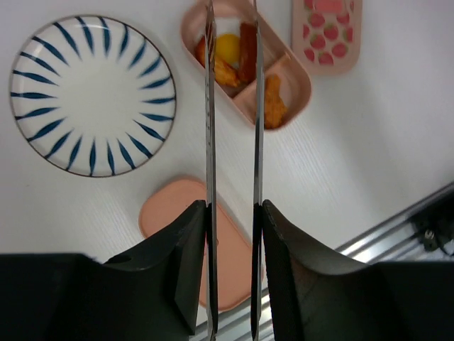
What's the distance from the claw tips to the striped plate at [93, 96] (inches)?
11.9 inches
Robot self-check: advance 30 inches in gripper direction; still short of the strawberry-spotted lid at [327, 25]? (yes/no)
no
left or right for the strawberry-spotted lid at [327, 25]
right
